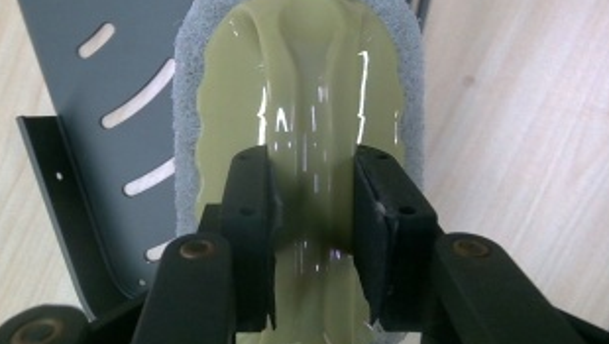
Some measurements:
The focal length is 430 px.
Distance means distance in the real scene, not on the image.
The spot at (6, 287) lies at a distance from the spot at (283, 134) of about 24 cm.
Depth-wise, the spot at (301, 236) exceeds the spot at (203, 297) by 4 cm.
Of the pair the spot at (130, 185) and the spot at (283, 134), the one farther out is the spot at (130, 185).
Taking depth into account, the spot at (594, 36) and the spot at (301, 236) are 23 cm apart.
